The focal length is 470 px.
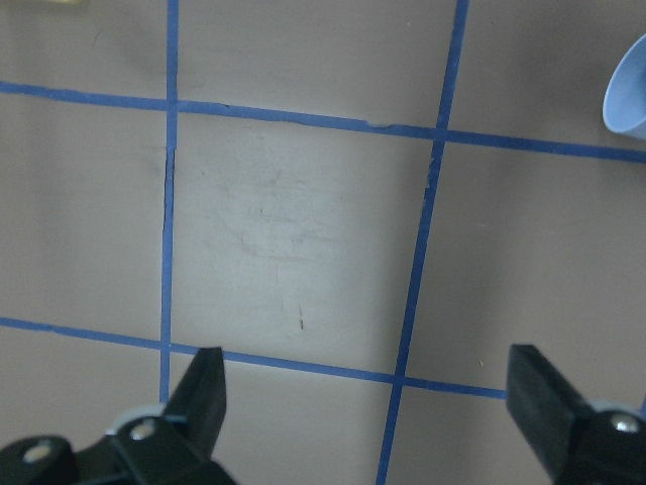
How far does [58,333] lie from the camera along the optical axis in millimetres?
490

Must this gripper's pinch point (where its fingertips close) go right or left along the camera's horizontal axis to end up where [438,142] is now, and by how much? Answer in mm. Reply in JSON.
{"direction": "right", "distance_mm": 81}

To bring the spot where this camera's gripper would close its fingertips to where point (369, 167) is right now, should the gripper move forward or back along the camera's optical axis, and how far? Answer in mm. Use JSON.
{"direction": "forward", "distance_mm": 260}

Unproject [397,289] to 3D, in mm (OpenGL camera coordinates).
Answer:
(62, -46, -446)

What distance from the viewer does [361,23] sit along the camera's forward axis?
390 mm

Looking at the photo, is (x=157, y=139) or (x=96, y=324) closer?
(x=157, y=139)

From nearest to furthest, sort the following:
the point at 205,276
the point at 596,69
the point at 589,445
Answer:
the point at 589,445 → the point at 596,69 → the point at 205,276

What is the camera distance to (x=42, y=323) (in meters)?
0.49

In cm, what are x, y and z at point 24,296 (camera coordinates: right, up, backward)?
(-31.4, -5.7, -48.2)

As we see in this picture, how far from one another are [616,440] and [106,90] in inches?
17.82

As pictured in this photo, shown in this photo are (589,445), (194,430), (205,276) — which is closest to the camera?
(589,445)

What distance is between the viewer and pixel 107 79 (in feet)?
1.38

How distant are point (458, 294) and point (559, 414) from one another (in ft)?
1.11

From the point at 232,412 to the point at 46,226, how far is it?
0.26m

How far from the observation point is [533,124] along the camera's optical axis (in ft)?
1.31

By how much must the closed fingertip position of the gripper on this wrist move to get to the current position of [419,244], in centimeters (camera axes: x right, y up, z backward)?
(6.9, 3.6, -27.4)

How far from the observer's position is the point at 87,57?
1.365ft

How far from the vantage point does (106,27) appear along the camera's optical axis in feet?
1.34

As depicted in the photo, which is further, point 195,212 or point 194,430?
point 195,212

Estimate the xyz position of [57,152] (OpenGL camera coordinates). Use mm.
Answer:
(-256, 83, -440)

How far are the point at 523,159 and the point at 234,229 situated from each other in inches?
10.47

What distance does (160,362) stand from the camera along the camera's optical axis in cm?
48.8

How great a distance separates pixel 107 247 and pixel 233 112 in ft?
0.60

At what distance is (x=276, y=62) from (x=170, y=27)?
96mm

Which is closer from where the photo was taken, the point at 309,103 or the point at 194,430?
the point at 194,430

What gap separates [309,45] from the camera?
15.68 inches

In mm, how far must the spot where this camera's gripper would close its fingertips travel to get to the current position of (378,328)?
304
